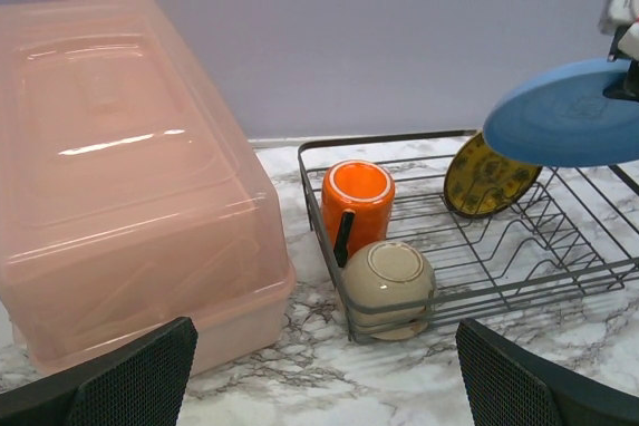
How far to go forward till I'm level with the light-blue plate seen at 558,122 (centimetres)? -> 31.9 centimetres
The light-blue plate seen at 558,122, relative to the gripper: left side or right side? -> right
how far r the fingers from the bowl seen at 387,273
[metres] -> 0.296 metres
